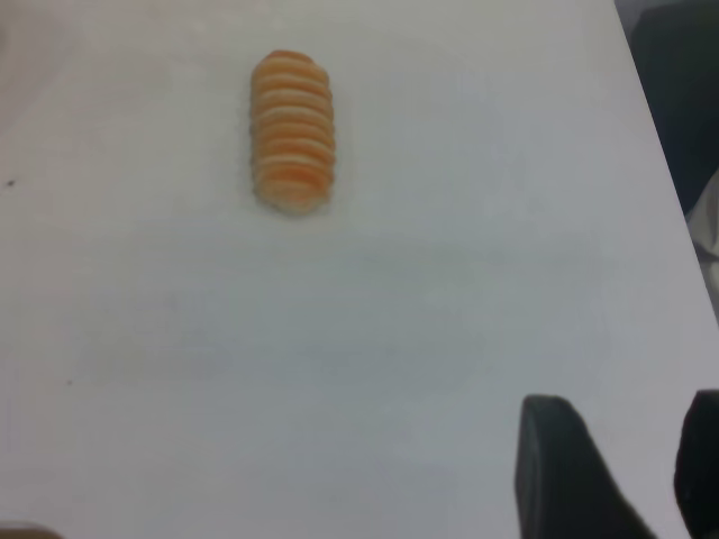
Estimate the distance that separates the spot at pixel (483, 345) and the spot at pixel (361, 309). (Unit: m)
0.087 m
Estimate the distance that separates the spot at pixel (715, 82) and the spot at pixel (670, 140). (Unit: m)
0.098 m
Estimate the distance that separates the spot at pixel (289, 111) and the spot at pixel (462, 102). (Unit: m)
0.159 m
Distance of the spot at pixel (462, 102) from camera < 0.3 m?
No
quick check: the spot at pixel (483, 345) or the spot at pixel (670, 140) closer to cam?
The spot at pixel (483, 345)
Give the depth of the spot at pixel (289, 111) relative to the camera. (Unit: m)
0.506 m
